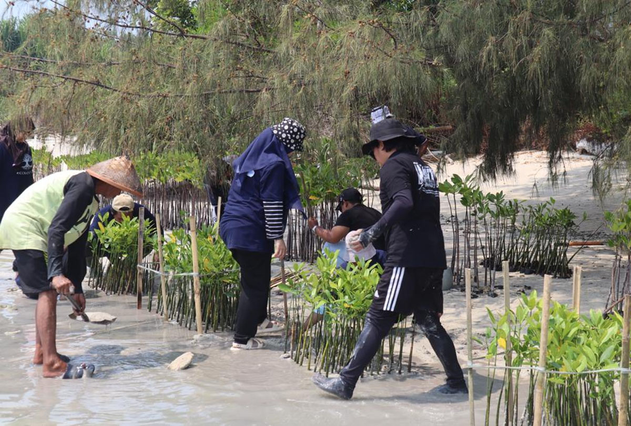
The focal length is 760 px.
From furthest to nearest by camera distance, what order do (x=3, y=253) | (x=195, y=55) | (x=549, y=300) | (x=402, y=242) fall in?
1. (x=3, y=253)
2. (x=195, y=55)
3. (x=402, y=242)
4. (x=549, y=300)

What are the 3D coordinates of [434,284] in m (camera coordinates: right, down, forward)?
(0.60, 0.37, 3.88)

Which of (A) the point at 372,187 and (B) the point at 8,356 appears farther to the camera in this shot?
(A) the point at 372,187

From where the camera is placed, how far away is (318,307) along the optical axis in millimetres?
4191

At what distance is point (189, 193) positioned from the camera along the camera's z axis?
10.0m

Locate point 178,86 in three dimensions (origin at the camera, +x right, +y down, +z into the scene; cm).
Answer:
(-102, -94, 570)

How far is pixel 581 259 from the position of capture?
6973mm

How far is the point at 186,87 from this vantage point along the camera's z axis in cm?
560

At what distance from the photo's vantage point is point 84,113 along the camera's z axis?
236 inches

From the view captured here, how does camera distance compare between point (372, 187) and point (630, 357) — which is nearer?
point (630, 357)

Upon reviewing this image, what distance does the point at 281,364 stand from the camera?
14.9 feet

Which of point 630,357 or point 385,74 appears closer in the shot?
point 630,357

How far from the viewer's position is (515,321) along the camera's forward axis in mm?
3178

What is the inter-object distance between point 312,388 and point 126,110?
108 inches

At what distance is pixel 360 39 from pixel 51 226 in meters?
2.26

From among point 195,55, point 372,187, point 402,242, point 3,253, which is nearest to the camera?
point 402,242

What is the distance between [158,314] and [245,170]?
174cm

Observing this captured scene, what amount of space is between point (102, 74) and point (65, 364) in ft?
8.39

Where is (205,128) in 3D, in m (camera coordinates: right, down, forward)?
(-0.82, -0.63, 5.68)

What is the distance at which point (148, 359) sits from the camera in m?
4.73

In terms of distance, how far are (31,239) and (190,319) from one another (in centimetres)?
153

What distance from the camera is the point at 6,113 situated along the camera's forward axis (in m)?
6.18

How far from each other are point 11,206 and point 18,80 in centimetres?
203
